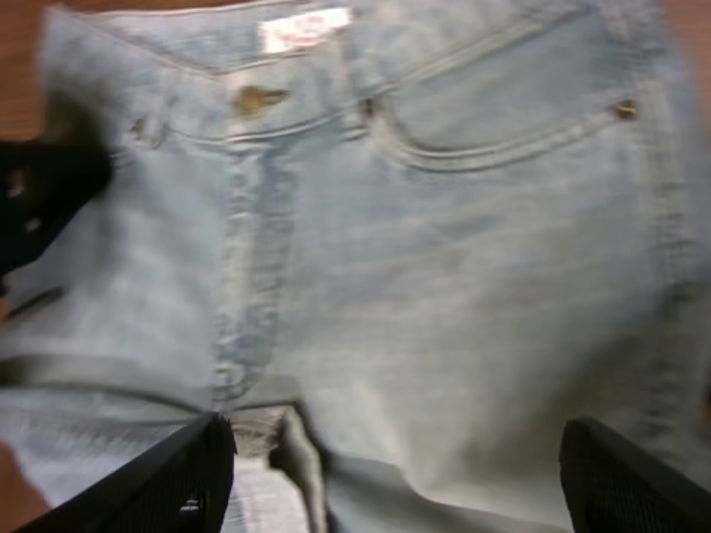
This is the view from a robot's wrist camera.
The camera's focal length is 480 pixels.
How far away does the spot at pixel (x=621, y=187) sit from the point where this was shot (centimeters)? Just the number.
19.1
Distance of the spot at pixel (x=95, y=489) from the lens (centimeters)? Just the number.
6.6
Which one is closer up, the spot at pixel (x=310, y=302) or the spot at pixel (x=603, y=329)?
spot at pixel (x=603, y=329)
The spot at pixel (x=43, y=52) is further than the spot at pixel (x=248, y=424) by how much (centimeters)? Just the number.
6.7
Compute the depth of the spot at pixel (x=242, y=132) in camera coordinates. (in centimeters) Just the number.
27.6
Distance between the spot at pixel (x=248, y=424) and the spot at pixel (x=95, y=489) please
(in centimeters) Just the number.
22.4
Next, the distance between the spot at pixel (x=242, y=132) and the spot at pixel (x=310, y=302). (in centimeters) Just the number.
10.4
